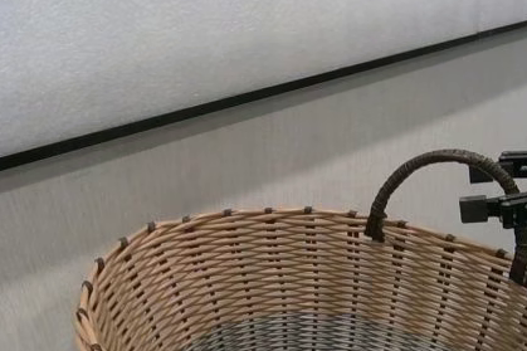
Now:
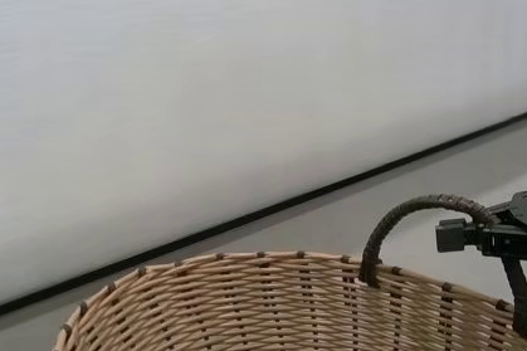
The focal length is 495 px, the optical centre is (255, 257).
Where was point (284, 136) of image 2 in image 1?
[307, 8]
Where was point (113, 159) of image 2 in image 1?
[112, 0]
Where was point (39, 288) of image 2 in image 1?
[22, 143]
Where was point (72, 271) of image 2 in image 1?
[60, 128]
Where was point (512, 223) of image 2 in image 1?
moved
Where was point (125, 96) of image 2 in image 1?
out of view
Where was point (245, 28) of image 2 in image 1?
out of view
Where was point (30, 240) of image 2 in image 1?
[13, 84]
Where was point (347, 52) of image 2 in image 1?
out of view
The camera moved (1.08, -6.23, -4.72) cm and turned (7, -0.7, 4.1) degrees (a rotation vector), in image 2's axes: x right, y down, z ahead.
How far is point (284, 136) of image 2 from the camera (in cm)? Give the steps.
Match in image 1: (307, 8)
Lens distortion: small
Corrected for the turn = (307, 8) rotated by (-7, 0.7, -4.1) degrees = (295, 76)
Shift in y = 76 - 136 = -60 px
Pixels from centre = 76 - 257 = -181 px
Depth = (focal length · move down - pixels from centre · move ahead) / shift = (495 · (-6.23) - (-181) · (-4.72)) / (-60) = (-3083.85 - 854.32) / (-60) = -3938.17 / (-60) = 65.6 cm
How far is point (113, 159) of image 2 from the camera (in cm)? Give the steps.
Match in image 1: (112, 0)
Lens distortion: small
Corrected for the turn = (112, 0) rotated by (-7, 0.7, -4.1) degrees = (111, 83)
Shift in y = 83 - 159 = -76 px
Pixels from centre = 83 - 257 = -174 px
Depth = (focal length · move down - pixels from centre · move ahead) / shift = (495 · (-6.23) - (-174) · (-4.72)) / (-76) = (-3083.85 - 821.28) / (-76) = -3905.13 / (-76) = 51.4 cm
